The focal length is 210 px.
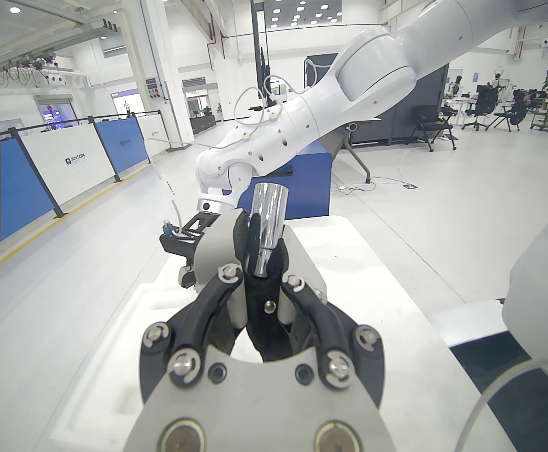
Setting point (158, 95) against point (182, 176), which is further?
point (158, 95)

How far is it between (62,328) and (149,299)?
4.297 feet

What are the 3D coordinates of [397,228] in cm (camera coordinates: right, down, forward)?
(116.0, -1.5, 171.5)

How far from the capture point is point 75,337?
1.12 metres

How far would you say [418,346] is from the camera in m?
0.33

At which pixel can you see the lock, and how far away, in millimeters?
[269, 214], 125 millimeters

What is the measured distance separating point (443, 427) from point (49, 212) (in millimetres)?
4259

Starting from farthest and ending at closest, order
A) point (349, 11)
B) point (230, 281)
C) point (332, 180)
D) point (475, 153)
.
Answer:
point (349, 11) > point (475, 153) > point (332, 180) > point (230, 281)

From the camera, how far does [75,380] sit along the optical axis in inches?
35.88

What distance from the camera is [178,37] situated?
5.43 meters

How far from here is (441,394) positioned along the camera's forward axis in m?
0.26

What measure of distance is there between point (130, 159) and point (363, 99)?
513.3 cm

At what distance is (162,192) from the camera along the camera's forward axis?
3.06 m

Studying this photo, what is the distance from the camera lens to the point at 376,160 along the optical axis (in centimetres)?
333.7

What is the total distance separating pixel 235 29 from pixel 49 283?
24.576 feet

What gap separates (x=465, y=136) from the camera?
4154 mm

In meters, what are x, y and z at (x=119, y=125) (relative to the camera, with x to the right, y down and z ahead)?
(-2.860, -2.100, 3.957)

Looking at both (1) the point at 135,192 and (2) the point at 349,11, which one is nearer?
(1) the point at 135,192
